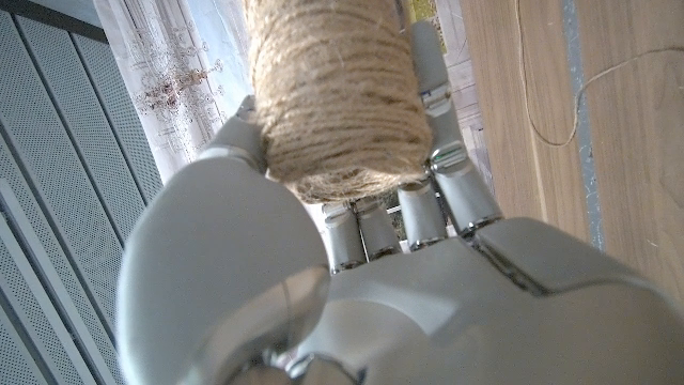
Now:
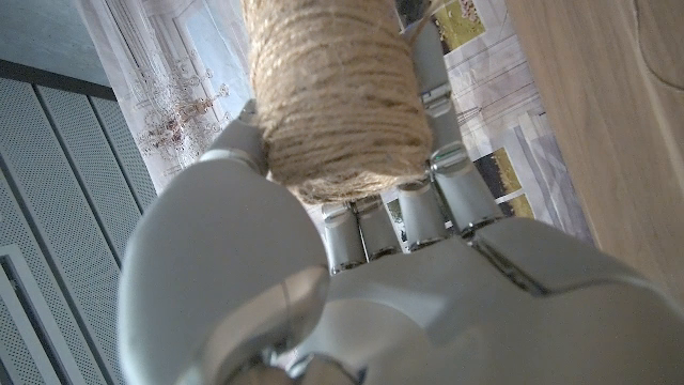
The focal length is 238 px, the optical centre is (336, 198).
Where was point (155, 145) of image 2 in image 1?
[151, 107]
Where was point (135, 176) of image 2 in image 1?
[120, 124]
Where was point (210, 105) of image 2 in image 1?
[204, 77]
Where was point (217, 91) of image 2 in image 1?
[212, 65]
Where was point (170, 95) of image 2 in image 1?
[167, 62]
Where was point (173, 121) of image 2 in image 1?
[169, 86]
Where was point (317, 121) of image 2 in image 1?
moved
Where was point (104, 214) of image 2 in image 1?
[89, 159]
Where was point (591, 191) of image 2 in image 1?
[503, 196]
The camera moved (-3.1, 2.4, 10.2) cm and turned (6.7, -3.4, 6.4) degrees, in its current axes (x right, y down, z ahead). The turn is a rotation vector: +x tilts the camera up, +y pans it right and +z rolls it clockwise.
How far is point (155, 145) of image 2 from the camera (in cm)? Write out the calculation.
Match in image 1: (151, 107)
Lens distortion: small, but non-square pixels can throw off triangulation
Depth by eye ~ 58.1 cm
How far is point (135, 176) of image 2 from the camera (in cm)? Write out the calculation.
Match in image 1: (120, 124)
Lens distortion: small
Without the rotation = (120, 124) rotated by (-6.7, 3.4, -6.4) degrees = (144, 178)
Disparity in x = 144 - 135 = 9 px, too small to triangulate
Depth by eye ~ 128.3 cm
